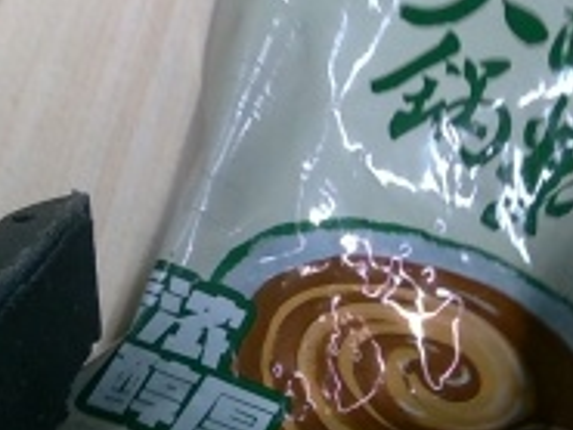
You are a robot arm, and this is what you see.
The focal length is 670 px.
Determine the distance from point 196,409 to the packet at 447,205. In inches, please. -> 1.8
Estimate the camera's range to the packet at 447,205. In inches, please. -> 3.8
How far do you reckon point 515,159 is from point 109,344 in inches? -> 2.5
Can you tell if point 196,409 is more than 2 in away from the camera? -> Yes.
